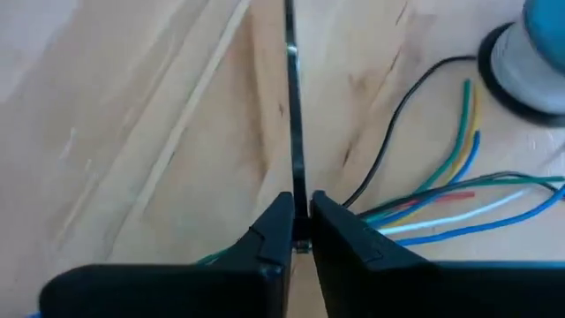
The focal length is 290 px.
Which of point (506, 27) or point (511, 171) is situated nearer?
point (511, 171)

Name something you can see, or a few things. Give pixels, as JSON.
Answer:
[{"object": "ziptie", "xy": [293, 115]}]

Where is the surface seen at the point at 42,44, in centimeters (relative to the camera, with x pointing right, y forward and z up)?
(-12.9, 15.3, 6.2)

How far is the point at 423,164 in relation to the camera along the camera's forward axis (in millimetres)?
140

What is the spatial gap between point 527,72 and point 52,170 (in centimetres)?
22.8

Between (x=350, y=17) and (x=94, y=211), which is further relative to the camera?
(x=350, y=17)

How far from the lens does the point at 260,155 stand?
0.139 m

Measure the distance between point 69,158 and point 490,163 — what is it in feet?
0.670

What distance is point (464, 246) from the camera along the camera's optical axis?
129mm

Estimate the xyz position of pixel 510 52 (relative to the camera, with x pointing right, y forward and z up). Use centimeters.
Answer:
(11.1, 13.8, 5.2)

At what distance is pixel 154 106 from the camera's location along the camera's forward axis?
145mm

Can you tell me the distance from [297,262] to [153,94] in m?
0.109

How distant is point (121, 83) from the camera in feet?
0.485

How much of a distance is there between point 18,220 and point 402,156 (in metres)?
0.179

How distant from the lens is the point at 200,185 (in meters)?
0.134

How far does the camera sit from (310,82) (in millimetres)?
150

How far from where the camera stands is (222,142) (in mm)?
140
